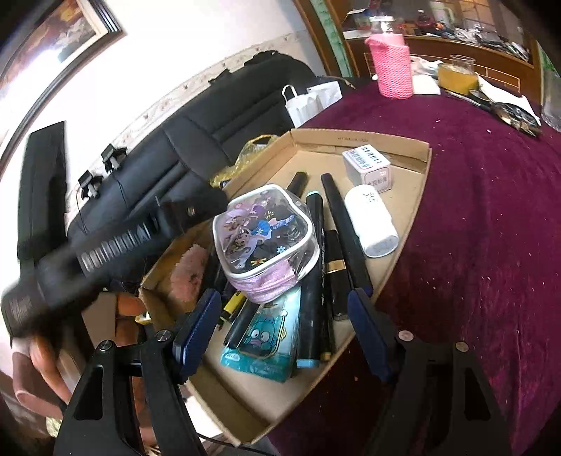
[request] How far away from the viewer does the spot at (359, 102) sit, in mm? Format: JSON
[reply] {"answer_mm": 357}
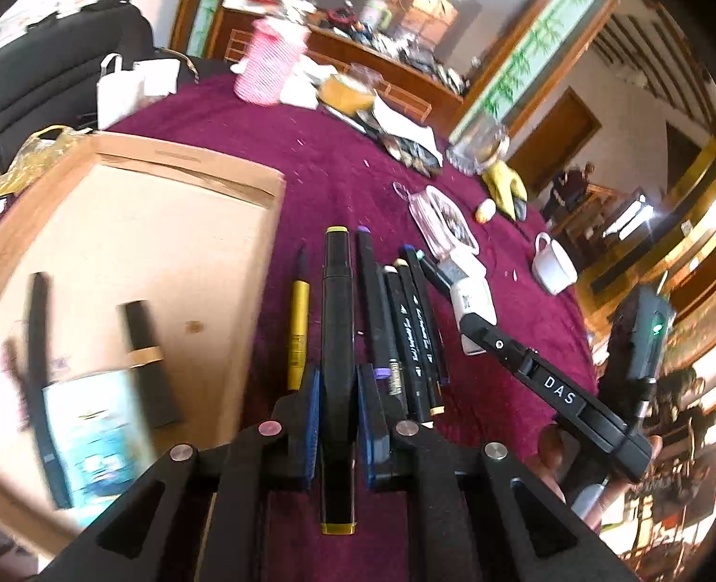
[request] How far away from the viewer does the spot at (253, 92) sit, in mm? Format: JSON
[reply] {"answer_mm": 344}
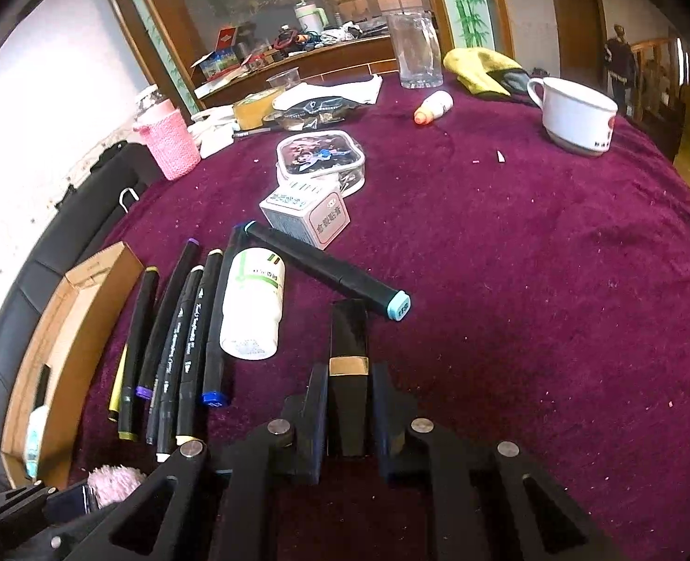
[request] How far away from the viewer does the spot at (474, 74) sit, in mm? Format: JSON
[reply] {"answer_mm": 312}
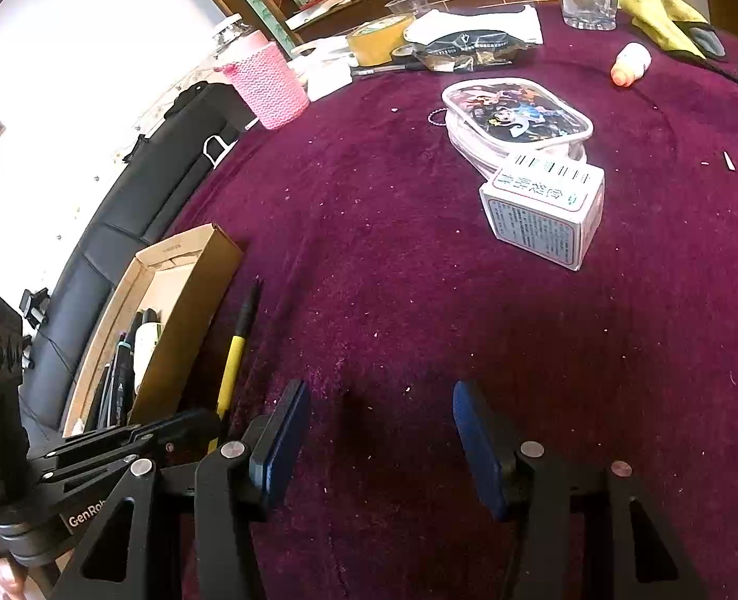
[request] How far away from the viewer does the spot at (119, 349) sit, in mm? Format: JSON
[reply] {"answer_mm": 217}
